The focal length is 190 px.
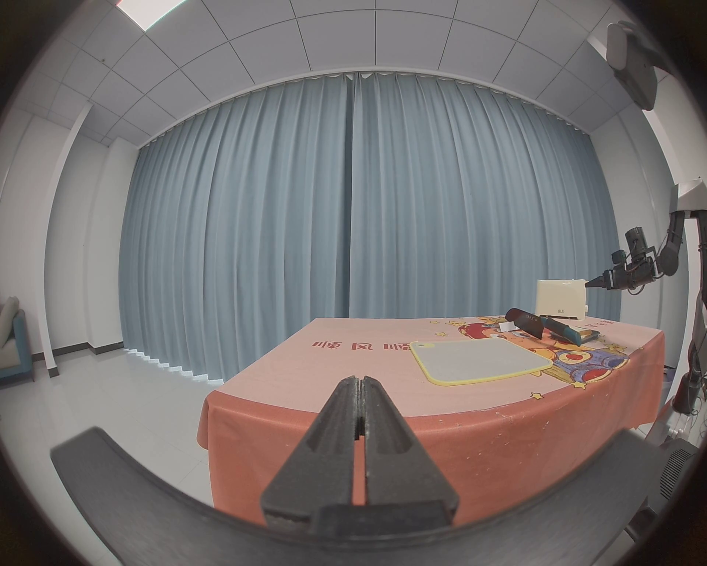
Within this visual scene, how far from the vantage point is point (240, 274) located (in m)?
1.331

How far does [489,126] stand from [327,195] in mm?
1536

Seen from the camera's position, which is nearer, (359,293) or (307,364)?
(307,364)

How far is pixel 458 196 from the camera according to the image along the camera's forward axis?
46.49 inches

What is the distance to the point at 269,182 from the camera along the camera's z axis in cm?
128.1

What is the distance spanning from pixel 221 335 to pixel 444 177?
2.100 metres

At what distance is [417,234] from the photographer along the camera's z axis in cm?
120.5

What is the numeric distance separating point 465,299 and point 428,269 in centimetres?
33.1

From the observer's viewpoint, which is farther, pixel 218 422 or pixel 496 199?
pixel 496 199

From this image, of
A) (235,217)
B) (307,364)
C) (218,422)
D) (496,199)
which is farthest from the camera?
(235,217)

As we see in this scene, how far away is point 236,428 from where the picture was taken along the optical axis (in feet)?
0.557

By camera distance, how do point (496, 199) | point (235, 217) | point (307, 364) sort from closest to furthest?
1. point (307, 364)
2. point (496, 199)
3. point (235, 217)

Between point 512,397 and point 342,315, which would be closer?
point 512,397

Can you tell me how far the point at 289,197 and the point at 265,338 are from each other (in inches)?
41.44

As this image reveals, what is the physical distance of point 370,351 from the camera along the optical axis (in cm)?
40.4

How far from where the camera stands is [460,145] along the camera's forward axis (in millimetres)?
1176

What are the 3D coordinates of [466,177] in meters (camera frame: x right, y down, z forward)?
(0.822, -0.760, 1.171)

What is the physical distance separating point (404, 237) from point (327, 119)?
45.42 inches

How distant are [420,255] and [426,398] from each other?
3.599 feet

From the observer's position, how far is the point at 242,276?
133.3cm

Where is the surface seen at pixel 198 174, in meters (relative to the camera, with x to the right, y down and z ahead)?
(-1.471, -1.016, 1.357)

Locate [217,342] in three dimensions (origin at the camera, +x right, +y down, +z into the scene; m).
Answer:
(-1.145, 0.513, 1.358)

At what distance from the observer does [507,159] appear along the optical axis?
1134 millimetres
